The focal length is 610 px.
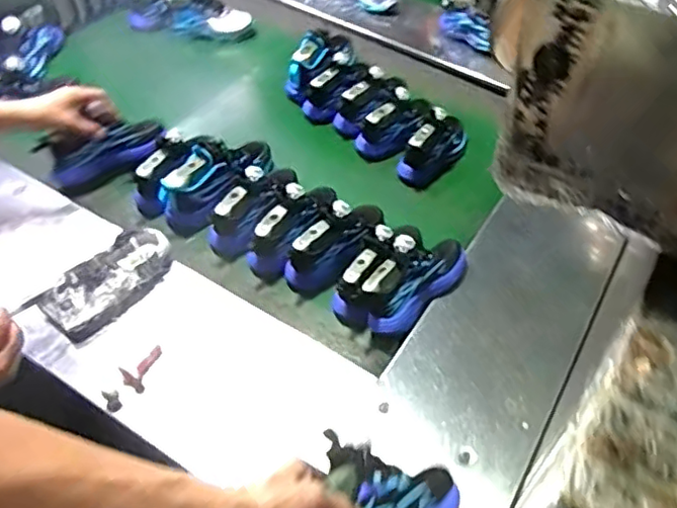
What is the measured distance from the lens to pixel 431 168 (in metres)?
1.208

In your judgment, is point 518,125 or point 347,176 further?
point 347,176

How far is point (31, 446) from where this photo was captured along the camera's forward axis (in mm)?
430

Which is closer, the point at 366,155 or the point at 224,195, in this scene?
the point at 224,195

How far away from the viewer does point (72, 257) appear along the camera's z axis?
3.728ft

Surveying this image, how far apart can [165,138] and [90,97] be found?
13.9cm

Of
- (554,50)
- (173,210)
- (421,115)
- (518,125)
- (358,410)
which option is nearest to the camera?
(554,50)

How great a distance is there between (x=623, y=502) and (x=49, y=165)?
42.37 inches

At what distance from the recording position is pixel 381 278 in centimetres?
94.9

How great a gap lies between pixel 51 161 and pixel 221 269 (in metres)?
0.362

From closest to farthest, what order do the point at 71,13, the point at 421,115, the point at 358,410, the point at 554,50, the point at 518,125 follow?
the point at 554,50 < the point at 518,125 < the point at 358,410 < the point at 421,115 < the point at 71,13

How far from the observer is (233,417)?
0.911 meters

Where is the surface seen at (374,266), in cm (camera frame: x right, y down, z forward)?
(6.0, 1.9, 96.4)

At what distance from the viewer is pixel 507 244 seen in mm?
1079

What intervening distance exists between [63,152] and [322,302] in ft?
1.762

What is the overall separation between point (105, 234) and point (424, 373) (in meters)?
0.622

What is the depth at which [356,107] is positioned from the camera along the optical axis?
126.8 centimetres

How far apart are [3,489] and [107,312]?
1.978 feet

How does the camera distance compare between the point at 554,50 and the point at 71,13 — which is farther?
the point at 71,13

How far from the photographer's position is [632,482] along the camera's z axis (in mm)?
411

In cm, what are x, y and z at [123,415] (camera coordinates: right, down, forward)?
(-29.0, 21.9, 90.6)

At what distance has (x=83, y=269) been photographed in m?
1.011

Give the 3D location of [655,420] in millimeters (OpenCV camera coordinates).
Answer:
(236, 124, 434)
